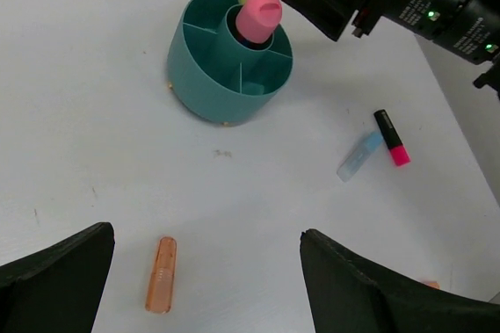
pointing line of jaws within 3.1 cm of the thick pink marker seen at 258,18 no
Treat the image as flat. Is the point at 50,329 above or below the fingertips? below
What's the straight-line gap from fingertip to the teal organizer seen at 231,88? 31.5 cm
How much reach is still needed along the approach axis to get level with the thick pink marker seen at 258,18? 28.5 cm
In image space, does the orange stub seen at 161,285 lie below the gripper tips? yes
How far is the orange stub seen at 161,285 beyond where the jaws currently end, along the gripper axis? 8.3 cm
